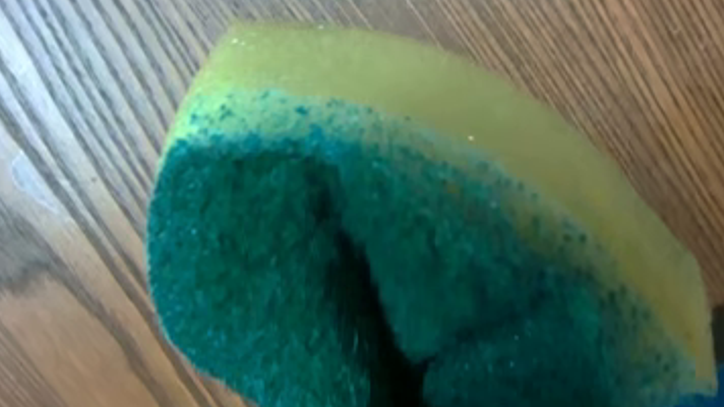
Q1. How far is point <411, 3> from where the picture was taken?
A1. 0.233 m.

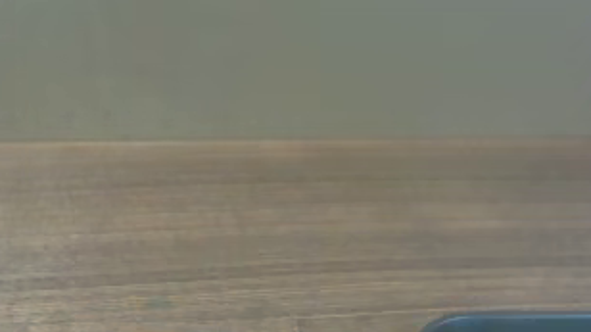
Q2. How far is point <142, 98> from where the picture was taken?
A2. 0.581 m.

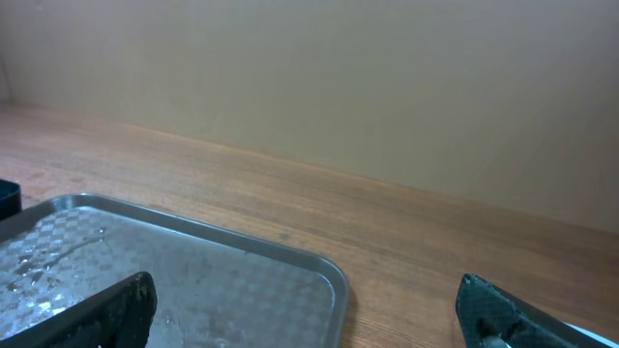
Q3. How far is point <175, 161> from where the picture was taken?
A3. 0.599 m.

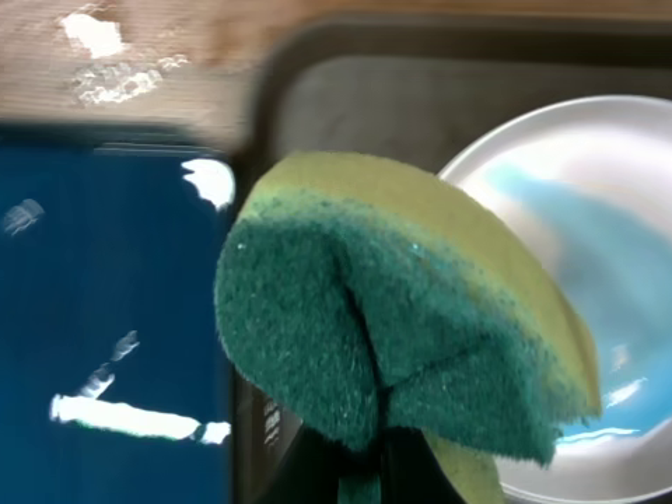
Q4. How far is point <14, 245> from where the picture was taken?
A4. 0.244 m.

